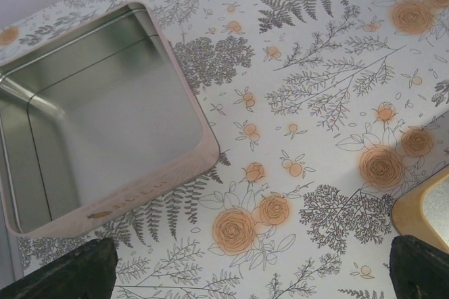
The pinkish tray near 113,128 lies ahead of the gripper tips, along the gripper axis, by 0.229 meters.
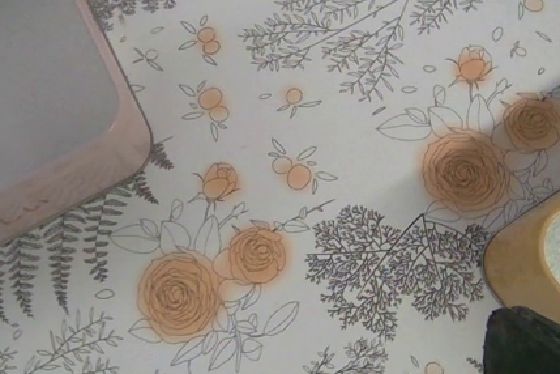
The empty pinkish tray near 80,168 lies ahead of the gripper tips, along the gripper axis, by 0.147 meters.
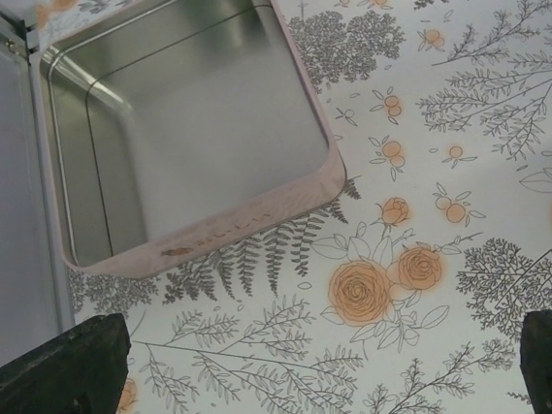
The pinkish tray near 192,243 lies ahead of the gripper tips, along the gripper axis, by 0.155 meters.
